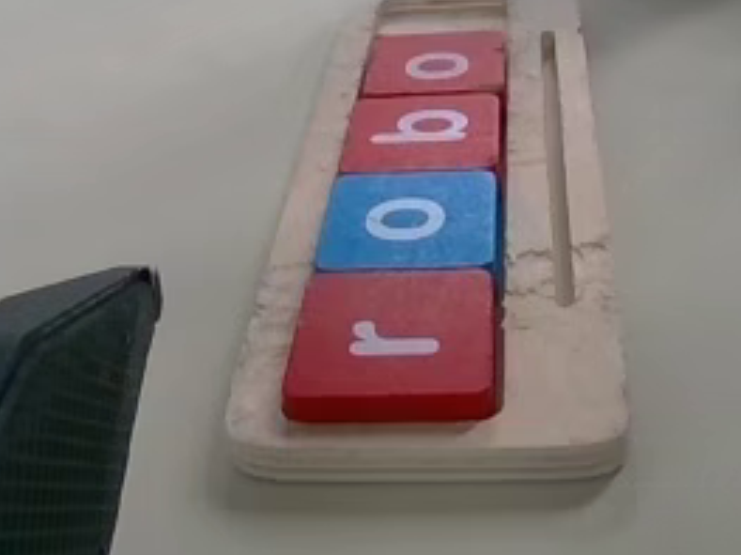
What's the distance to the red block near (390, 345) from the camera position? [centimetres] Answer: The red block near (390, 345) sits about 17.1 cm away.
width of the red block near (390, 345)? [centimetres] Answer: 3.2 cm or so.
